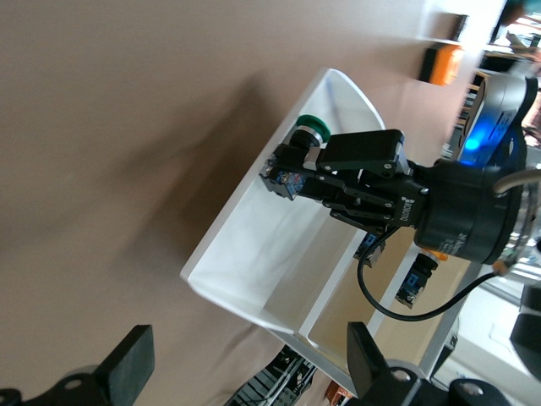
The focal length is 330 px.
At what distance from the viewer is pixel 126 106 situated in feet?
0.891

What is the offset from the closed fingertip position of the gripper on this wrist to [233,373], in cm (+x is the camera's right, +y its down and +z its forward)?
(-7.4, 29.6, 53.6)

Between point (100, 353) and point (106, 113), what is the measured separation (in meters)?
0.270

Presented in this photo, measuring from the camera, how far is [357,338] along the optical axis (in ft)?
0.431

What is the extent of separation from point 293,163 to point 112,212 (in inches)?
6.86

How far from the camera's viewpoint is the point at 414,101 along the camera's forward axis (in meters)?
0.870

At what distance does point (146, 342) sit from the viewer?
0.142 m

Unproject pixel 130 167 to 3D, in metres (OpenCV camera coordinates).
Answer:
(-0.130, -0.036, 0.299)

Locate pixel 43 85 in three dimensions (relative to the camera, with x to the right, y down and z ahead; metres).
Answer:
(-0.156, -0.082, 0.221)

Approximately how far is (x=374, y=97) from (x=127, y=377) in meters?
0.659

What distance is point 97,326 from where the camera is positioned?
1.140 feet

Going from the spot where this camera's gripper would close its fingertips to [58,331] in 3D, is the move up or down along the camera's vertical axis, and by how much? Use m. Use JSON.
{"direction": "down", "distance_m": 0.057}

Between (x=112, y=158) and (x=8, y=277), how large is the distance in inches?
4.84

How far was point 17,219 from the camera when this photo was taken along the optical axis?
24.4 centimetres

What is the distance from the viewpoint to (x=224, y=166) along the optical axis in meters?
0.397

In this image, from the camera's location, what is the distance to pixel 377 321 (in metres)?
0.376

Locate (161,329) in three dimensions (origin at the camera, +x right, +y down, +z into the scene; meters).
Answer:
(-0.150, 0.164, 0.437)

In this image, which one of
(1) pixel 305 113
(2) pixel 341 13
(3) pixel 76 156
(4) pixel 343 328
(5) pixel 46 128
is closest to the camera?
(5) pixel 46 128

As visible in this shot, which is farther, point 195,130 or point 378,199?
point 195,130

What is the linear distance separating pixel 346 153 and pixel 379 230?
0.322ft

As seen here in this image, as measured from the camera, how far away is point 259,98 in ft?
1.290

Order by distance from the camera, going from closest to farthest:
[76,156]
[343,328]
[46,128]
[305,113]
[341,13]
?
[46,128]
[76,156]
[305,113]
[343,328]
[341,13]

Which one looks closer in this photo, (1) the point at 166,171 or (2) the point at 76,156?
(2) the point at 76,156

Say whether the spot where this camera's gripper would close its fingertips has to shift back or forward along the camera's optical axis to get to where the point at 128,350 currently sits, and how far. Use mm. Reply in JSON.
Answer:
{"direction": "back", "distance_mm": 40}

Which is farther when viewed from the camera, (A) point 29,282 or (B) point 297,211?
(B) point 297,211

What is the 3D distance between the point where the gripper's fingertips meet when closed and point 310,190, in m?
0.179

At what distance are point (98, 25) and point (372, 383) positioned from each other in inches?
10.80
